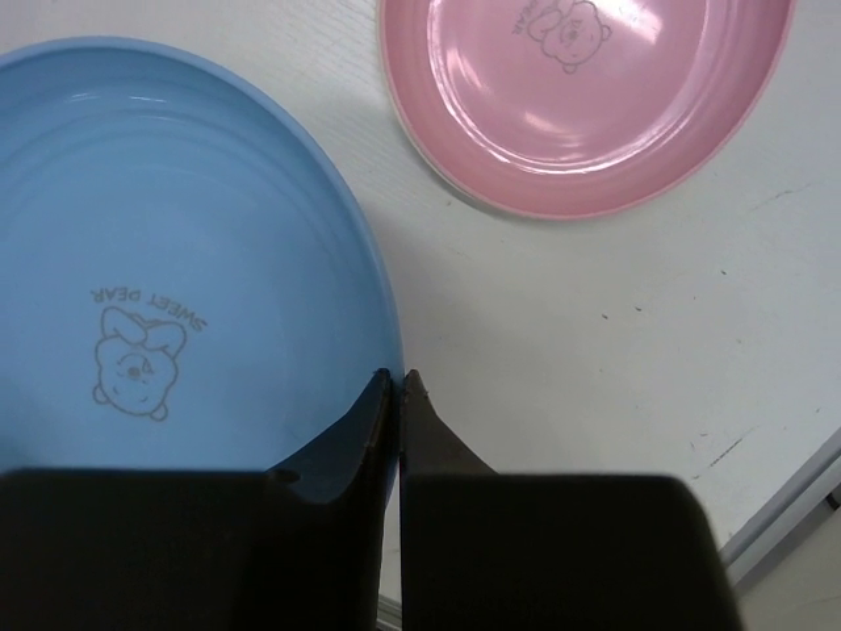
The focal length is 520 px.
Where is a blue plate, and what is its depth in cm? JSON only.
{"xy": [158, 263], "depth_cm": 16.7}
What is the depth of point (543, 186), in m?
0.313
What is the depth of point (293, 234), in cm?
15.8
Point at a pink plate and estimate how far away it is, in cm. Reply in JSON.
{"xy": [578, 118], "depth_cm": 29.9}
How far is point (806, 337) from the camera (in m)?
0.340
